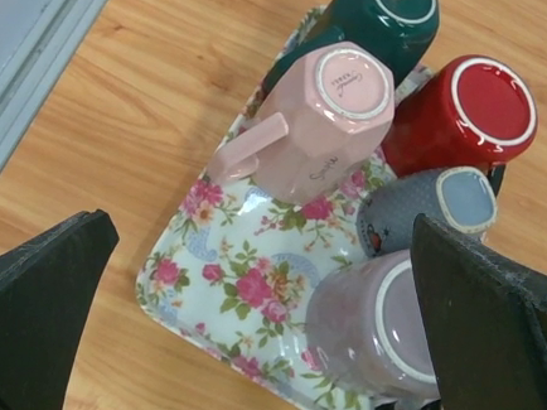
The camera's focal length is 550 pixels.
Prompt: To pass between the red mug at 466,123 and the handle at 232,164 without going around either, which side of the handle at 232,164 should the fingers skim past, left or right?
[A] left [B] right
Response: B

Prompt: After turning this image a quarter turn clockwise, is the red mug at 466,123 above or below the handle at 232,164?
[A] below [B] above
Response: A

